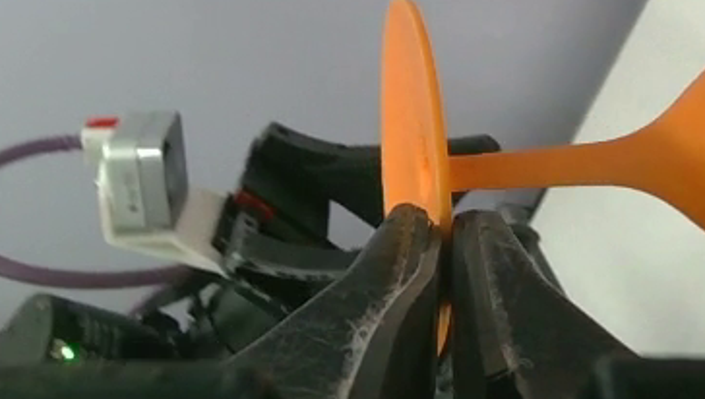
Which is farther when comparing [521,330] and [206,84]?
[206,84]

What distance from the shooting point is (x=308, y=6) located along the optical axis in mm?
680

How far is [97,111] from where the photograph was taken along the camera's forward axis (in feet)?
2.32

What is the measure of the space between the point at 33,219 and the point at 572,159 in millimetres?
668

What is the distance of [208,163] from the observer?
0.75m

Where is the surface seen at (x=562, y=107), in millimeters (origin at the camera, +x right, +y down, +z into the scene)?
(198, -86, 765)

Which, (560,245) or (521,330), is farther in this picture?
(560,245)

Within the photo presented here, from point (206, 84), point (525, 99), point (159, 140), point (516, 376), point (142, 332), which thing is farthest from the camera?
point (525, 99)

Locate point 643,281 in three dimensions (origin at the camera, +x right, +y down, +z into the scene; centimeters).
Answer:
(21.1, 6.0, 58.9)

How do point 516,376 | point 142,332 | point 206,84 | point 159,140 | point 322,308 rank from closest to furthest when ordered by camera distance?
1. point 516,376
2. point 322,308
3. point 159,140
4. point 142,332
5. point 206,84

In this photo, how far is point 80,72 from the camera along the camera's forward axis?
68.6 centimetres

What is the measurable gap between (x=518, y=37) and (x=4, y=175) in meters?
0.45

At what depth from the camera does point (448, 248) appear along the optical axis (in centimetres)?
13.6

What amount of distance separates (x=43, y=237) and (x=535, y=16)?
0.47 metres

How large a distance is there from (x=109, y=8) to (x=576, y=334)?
0.63 meters

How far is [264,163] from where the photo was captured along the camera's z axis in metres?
0.43

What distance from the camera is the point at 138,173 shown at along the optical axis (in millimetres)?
351

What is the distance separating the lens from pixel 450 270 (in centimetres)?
13.4

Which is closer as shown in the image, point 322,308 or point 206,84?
point 322,308

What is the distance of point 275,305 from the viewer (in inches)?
13.85

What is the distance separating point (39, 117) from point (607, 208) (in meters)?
0.46

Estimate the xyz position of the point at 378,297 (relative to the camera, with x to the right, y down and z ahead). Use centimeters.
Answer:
(0.3, 1.1, 10.1)

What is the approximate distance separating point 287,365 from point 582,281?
24.34 inches
